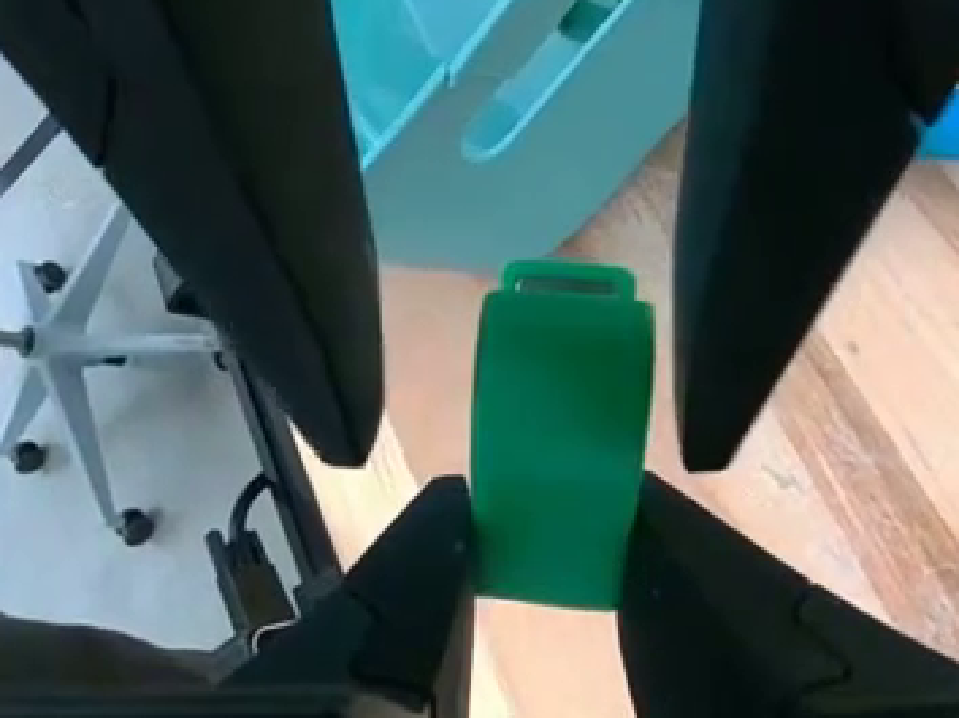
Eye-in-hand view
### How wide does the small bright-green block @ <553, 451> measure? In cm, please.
around 1.8cm

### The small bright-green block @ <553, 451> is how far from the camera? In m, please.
around 0.092m

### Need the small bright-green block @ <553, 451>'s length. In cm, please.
around 4.0cm

